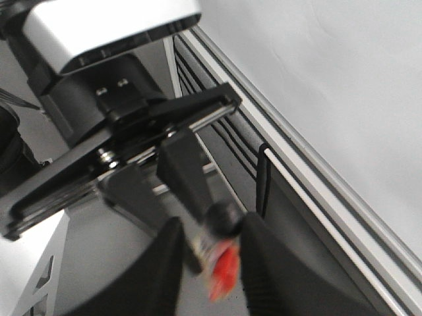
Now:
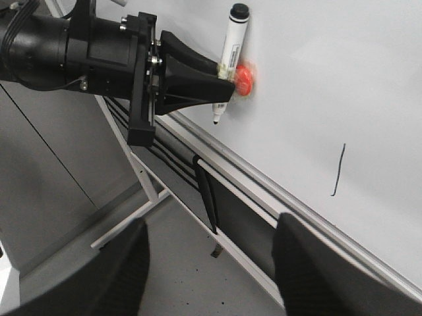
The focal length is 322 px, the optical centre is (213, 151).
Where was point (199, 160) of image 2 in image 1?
[266, 150]
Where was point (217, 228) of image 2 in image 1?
hidden
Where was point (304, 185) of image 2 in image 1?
[405, 216]
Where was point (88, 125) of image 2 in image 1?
hidden
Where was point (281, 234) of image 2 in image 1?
on the gripper
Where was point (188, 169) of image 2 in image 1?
[250, 155]
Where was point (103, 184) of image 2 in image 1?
hidden
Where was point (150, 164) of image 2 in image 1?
[206, 138]
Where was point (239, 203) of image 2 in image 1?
[299, 205]
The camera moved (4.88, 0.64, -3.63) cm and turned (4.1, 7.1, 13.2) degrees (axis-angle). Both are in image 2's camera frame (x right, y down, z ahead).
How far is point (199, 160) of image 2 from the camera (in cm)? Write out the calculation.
Match in image 1: (266, 150)
Lens distortion: small
Without the rotation = (266, 150) rotated by (-4.1, -7.1, -13.2) degrees = (227, 165)
Parallax in x = 227 - 199 = 28 px
Pixels from centre = 227 - 213 = 14 px
Depth = (focal length * move right - pixels from centre * move ahead) / parallax = (322 * 4.88 - 14 * (-3.63)) / 28 = (1571.36 - (-50.82)) / 28 = 1622.18 / 28 = 57.9 cm
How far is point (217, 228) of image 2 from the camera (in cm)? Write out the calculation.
Match in image 1: hidden, so can't triangulate
Depth by eye: about 78.1 cm
